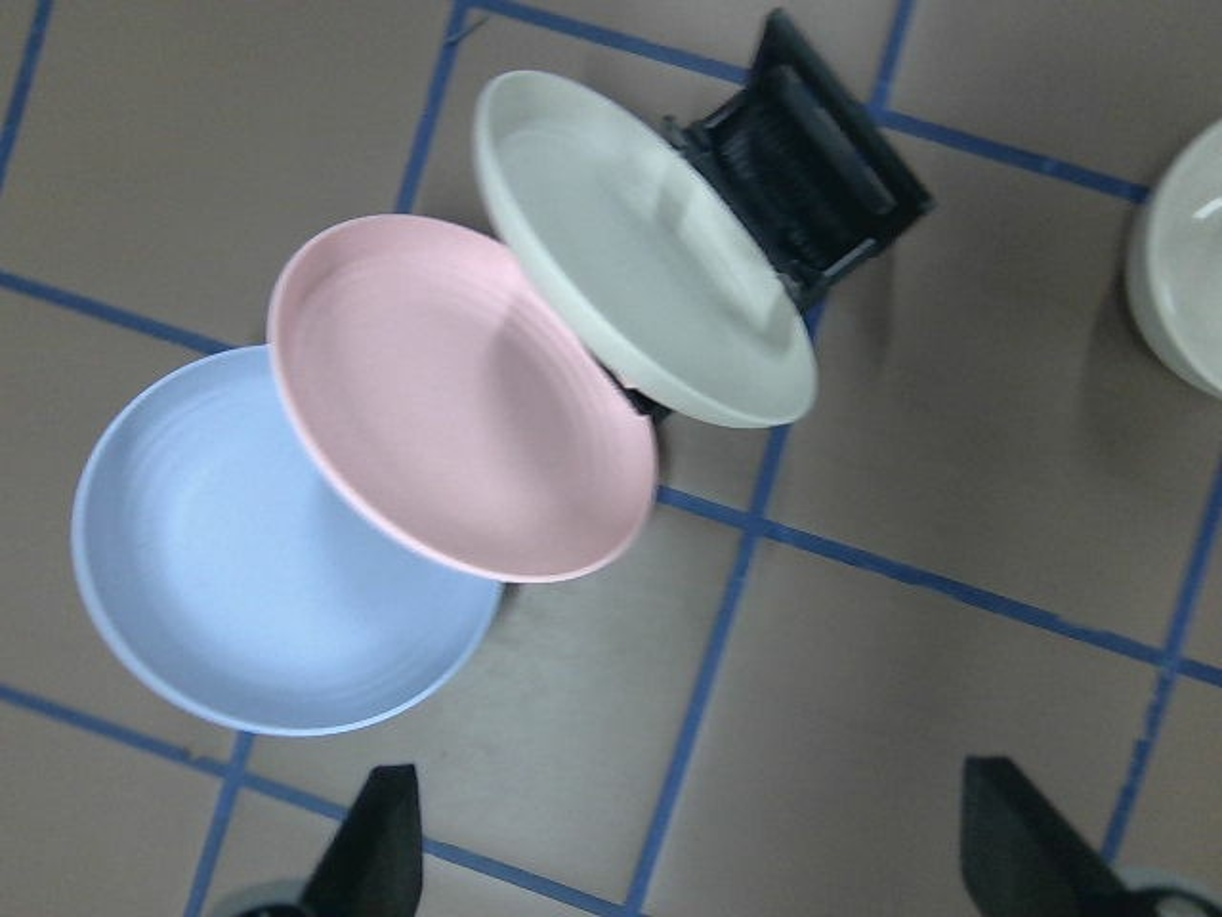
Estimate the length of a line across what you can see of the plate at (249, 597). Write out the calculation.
Real span ≈ 19.9 cm
Edge pixels: (113, 424), (398, 711)
Span in pixels = √((398 - 113)² + (711 - 424)²) = 404 px
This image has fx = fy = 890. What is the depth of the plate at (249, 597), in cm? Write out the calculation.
Depth = focal length · real span / span in pixels = 890 · 19.9 / 404 = 43.8 cm
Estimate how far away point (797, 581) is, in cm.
50.3
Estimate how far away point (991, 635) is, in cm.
49.9
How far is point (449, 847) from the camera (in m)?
0.52
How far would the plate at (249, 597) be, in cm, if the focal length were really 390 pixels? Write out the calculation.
Depth = focal length · real span / span in pixels = 390 · 19.9 / 404 = 19.2 cm
